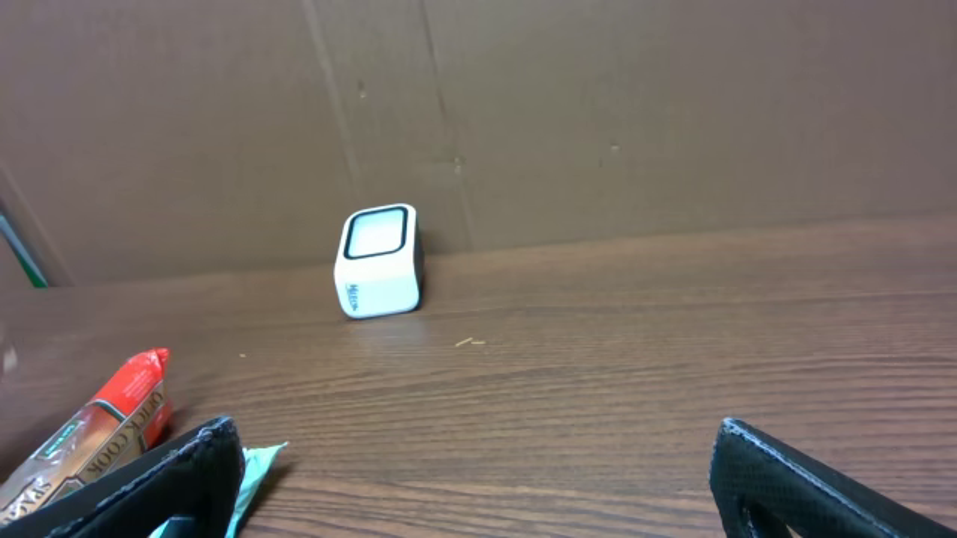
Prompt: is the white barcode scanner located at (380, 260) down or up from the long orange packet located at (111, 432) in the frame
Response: up

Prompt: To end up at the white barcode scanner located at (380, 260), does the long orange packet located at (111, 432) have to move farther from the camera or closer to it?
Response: farther

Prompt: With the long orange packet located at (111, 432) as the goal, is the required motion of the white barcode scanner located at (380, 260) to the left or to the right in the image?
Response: left

